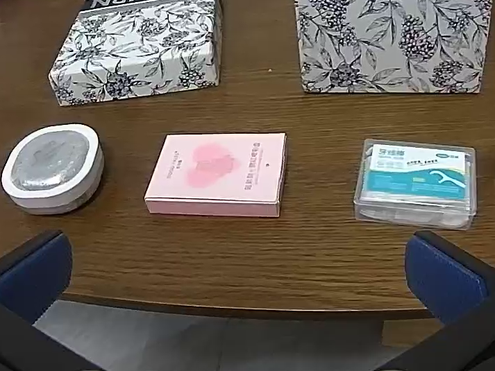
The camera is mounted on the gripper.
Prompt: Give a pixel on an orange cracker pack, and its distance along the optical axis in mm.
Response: There isn't an orange cracker pack in this view.

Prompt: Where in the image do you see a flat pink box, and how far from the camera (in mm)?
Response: (217, 175), 361 millimeters

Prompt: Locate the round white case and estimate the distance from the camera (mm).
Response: (53, 168), 369 millimeters

